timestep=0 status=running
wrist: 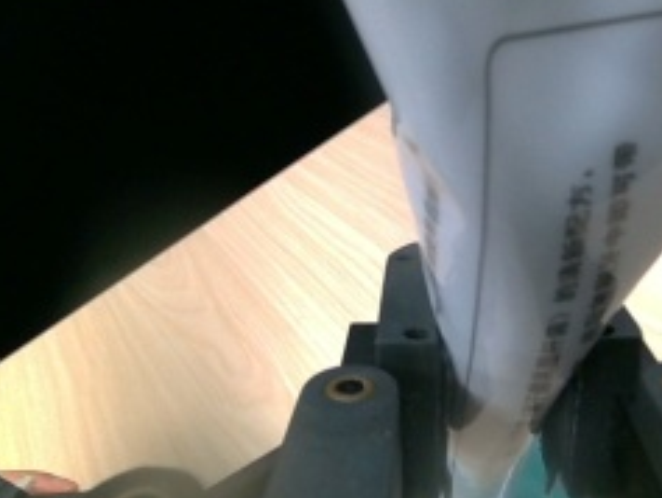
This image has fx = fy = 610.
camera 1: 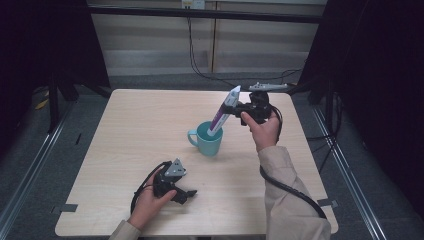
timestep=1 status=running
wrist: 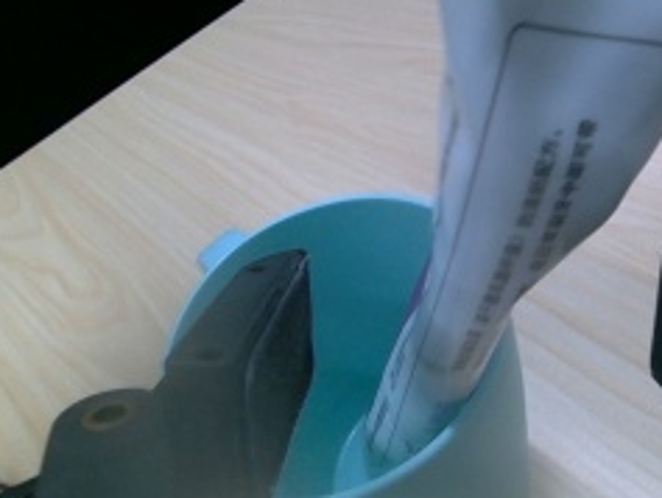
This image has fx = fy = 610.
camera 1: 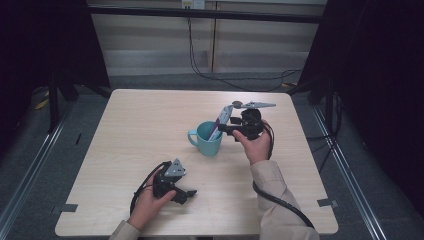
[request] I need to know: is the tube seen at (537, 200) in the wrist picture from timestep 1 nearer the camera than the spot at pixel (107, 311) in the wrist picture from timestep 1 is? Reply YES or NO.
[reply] YES
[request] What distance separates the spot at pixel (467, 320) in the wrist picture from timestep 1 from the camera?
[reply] The depth is 9.0 centimeters.
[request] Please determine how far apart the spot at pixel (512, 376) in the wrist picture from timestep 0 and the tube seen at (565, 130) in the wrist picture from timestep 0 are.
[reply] I'd say 3.7 centimeters.
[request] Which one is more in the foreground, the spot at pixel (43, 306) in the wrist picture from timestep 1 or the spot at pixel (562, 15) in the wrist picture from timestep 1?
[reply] The closer one is the spot at pixel (562, 15) in the wrist picture from timestep 1.
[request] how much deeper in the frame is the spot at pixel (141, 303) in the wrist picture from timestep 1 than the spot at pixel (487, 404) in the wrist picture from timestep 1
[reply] Around 21.6 centimeters, I think.
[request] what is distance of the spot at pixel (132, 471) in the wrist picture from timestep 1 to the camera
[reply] The spot at pixel (132, 471) in the wrist picture from timestep 1 sits about 6.4 centimeters away.
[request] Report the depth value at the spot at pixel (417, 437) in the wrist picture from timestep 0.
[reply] Estimated at 8.1 centimeters.
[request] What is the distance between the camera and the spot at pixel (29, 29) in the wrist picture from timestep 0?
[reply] Approximately 66.3 centimeters.
